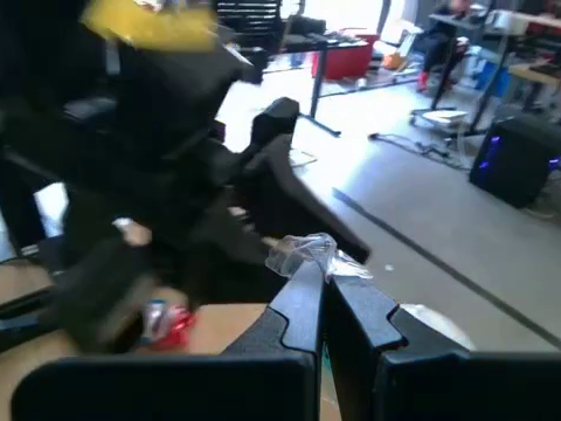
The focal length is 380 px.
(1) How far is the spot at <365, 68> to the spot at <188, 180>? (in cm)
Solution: 516.1 centimeters
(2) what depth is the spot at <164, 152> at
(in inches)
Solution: 7.1 inches
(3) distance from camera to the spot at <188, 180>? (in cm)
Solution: 18.8 centimeters
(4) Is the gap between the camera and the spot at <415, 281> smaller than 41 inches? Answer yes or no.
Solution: no
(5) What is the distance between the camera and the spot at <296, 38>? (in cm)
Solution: 267.0 centimeters
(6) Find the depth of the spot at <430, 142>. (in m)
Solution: 3.554 meters
